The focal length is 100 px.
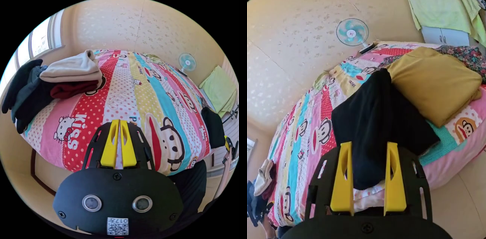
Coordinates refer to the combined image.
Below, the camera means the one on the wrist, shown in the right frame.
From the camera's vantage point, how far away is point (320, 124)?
655 millimetres

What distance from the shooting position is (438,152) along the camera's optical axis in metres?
0.221

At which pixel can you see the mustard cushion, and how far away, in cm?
[434, 81], 30.9 cm

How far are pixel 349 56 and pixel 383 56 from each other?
92.2 centimetres

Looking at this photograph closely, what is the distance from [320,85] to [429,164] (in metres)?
1.373

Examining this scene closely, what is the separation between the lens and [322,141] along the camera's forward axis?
20.64 inches

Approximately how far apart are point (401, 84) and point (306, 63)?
1.622 m

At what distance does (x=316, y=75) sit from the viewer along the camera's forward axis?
1555mm

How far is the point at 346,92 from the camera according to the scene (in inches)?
28.04

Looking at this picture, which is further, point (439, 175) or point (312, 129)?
point (312, 129)

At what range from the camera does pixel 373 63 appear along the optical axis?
82.1cm

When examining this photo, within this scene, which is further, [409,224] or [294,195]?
[294,195]

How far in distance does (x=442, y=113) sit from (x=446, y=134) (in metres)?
0.062

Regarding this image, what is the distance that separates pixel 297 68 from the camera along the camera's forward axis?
4.515 feet

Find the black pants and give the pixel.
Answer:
[378,120]

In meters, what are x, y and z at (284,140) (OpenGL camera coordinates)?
(-0.895, -0.171, -0.930)

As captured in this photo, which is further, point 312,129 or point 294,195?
point 312,129

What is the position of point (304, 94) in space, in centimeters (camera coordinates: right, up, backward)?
(-103.2, 46.8, -162.1)

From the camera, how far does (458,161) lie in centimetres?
19.4
